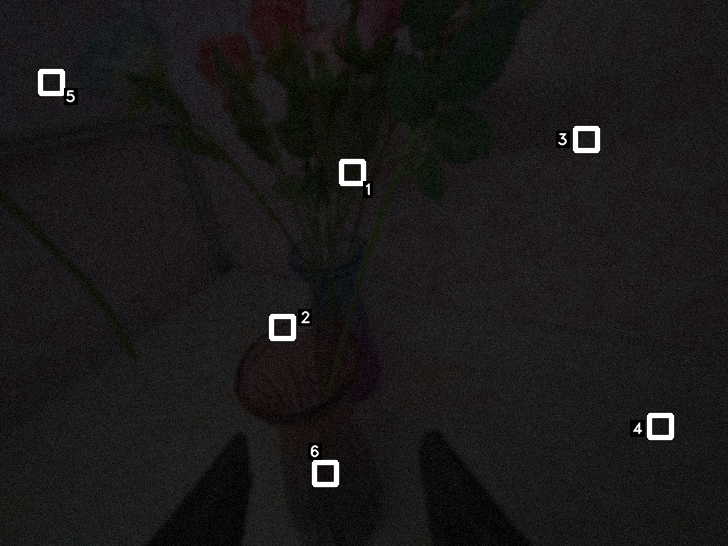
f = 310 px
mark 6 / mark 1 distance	23 centimeters
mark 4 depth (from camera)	40 centimeters
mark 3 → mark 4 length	35 centimeters
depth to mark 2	27 centimeters
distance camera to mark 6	25 centimeters
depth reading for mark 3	45 centimeters
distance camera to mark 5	51 centimeters
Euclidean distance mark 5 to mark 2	68 centimeters
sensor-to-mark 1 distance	24 centimeters
